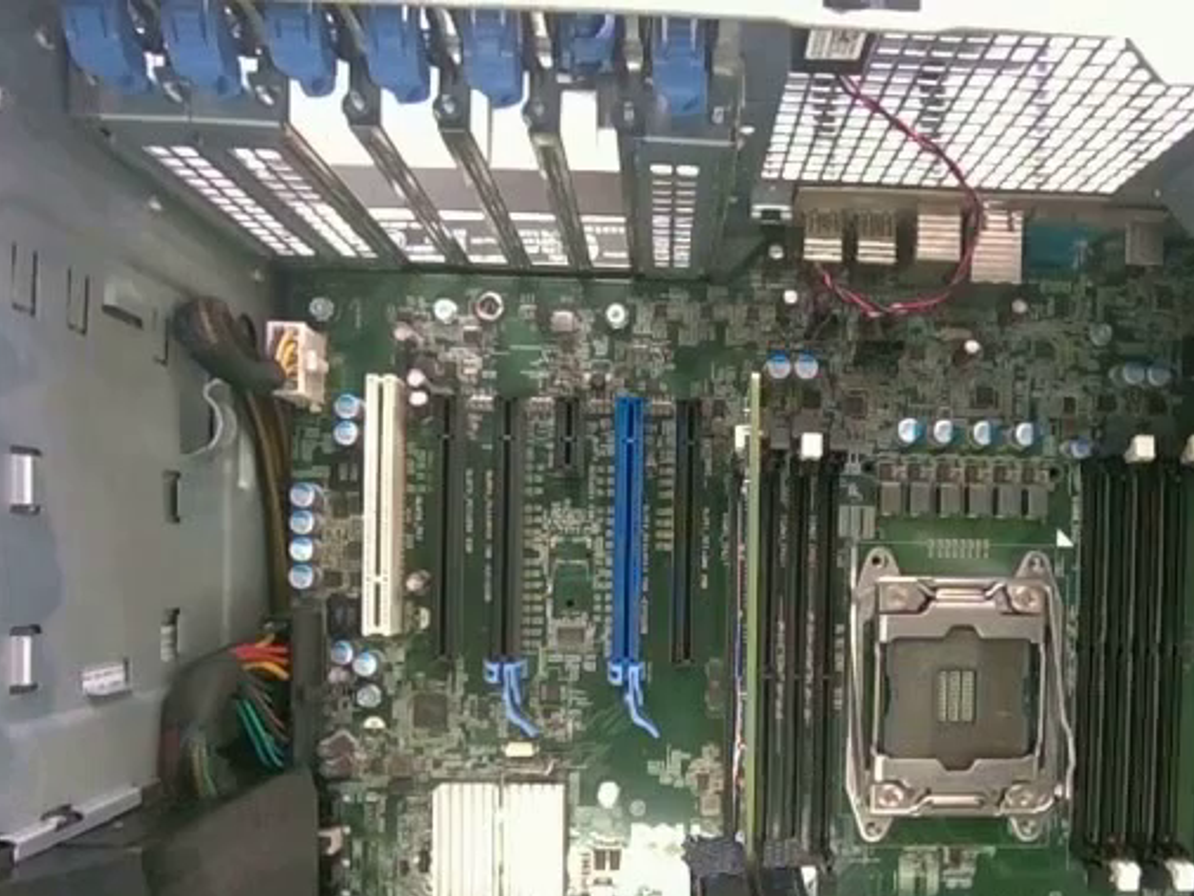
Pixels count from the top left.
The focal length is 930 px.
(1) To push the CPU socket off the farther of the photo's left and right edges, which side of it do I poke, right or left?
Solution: Right
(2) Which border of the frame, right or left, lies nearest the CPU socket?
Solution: Right
